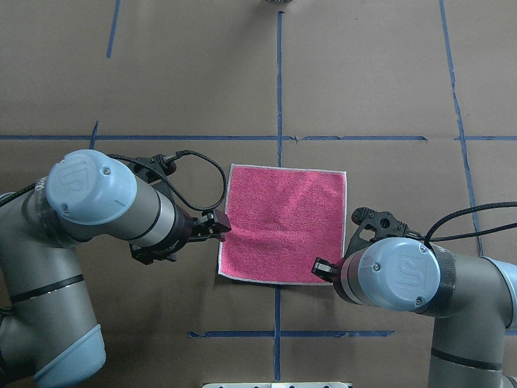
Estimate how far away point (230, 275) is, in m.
0.785
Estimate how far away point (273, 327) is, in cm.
75.8
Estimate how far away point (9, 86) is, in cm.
93.6
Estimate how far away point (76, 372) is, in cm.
44.2
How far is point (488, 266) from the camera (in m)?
0.464
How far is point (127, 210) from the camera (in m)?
0.448
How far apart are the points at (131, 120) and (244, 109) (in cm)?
24.7
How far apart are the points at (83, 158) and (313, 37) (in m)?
0.711
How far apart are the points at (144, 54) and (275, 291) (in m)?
0.625
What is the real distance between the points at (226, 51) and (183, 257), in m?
0.491
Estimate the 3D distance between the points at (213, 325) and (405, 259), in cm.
46.1
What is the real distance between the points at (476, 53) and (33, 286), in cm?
99.0
